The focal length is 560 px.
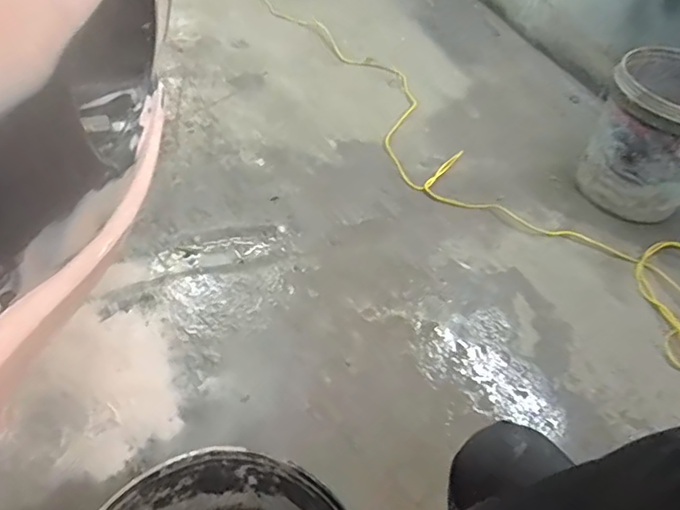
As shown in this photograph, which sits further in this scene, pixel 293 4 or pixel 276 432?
pixel 293 4

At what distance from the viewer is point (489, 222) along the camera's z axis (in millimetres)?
1332

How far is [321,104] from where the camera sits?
5.467ft

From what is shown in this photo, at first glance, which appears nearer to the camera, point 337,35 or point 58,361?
point 58,361

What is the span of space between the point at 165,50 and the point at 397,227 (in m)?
0.934

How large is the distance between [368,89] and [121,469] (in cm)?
127.1

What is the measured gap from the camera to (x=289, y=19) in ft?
6.249

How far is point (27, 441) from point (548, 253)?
1.082 m

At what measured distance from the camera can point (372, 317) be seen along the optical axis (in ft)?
3.737

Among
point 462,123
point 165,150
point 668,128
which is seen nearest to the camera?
point 668,128

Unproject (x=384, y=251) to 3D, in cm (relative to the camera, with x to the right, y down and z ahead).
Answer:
(10.2, -0.8, 129.6)

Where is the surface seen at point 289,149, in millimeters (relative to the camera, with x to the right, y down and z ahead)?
(-134, -279, 1489)

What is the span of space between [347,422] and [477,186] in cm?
75.9

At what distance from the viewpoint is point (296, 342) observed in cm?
108.4

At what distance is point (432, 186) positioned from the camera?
1.420 meters

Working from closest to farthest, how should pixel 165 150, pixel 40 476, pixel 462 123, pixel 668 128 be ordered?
1. pixel 40 476
2. pixel 668 128
3. pixel 165 150
4. pixel 462 123

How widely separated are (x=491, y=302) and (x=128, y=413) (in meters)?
0.723

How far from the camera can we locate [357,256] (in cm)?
128.4

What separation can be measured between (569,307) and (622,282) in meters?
0.156

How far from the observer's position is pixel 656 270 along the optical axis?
121.8cm

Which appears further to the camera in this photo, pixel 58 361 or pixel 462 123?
pixel 462 123

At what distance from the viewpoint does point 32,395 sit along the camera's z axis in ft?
3.138

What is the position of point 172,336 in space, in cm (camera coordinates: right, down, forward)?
(-32.2, 15.6, 108.1)
